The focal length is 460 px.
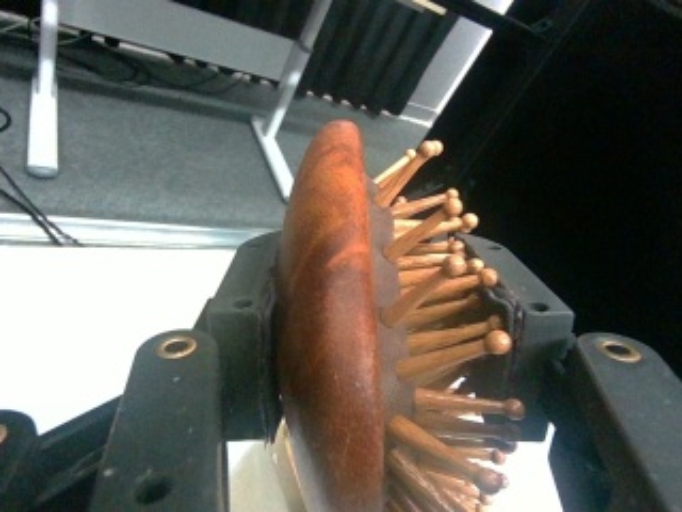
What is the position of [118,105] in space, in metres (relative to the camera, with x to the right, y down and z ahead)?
(-0.760, -0.512, 1.548)

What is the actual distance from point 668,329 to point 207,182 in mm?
1285

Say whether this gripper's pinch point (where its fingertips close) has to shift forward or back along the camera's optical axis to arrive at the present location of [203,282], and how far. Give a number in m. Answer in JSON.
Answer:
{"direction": "forward", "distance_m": 0.250}

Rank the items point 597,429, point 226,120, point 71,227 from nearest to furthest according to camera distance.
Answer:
point 597,429 → point 71,227 → point 226,120

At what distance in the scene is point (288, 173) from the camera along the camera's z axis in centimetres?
164.1

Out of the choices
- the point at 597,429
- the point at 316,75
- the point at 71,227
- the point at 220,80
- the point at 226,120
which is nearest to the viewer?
the point at 597,429

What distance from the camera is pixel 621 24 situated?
111.7 centimetres

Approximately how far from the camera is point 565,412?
7.2 cm

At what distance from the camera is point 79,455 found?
6.0 centimetres

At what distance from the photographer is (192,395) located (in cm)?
6.0

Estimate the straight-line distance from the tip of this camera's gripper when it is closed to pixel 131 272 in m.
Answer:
0.281

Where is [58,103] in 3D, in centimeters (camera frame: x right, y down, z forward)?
(-88.9, -48.0, 141.9)

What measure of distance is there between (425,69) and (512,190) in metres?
1.200

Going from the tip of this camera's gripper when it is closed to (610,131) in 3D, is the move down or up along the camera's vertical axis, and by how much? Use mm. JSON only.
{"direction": "up", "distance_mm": 311}

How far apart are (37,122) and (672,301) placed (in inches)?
65.42

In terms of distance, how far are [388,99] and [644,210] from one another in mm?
1546

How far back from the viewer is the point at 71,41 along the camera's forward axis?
1657mm

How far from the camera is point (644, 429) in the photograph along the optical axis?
5.6 centimetres

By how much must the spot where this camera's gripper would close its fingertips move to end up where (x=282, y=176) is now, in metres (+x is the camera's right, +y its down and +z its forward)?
(-0.213, -0.288, 1.510)

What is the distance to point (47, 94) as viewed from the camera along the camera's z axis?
52.75 inches

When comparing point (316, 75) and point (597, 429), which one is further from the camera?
point (316, 75)

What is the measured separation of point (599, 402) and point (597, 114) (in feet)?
4.300

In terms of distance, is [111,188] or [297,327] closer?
[297,327]

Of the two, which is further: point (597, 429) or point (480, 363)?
point (480, 363)

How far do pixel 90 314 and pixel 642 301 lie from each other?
1.149m

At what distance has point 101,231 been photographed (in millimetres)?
1149

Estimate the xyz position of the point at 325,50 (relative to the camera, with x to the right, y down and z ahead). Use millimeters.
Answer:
(-72, -912, 2048)
